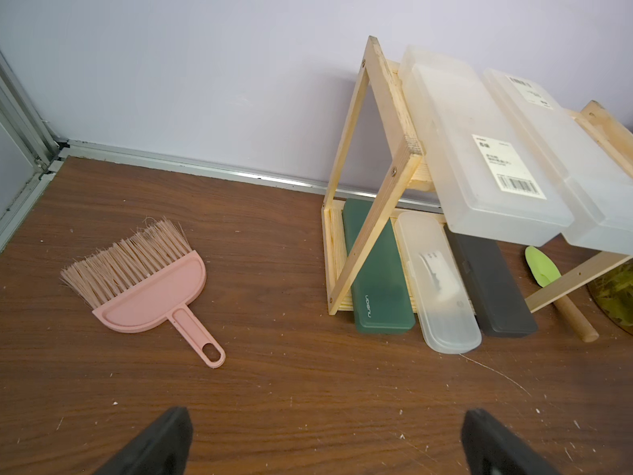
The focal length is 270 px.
The dark green case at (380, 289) lies ahead of the gripper tips, along the gripper axis, by 22 centimeters.
Measured along the approach axis, the fingertips are short of the pink brush by 21 centimeters.
From the hand's current position, the dark green case is to the right.
